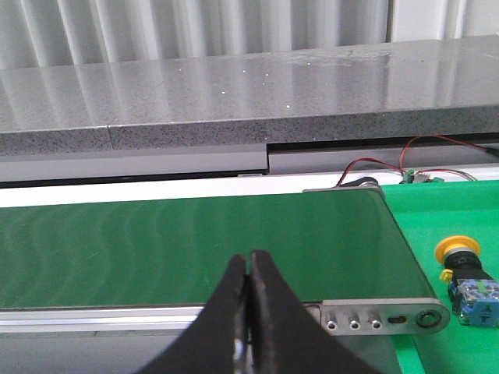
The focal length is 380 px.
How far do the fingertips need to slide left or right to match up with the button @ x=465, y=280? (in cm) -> right by 17.4 centimeters
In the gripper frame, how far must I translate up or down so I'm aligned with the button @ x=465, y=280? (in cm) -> down by 11.8 centimeters
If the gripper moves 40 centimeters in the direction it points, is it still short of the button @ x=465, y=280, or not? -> nope
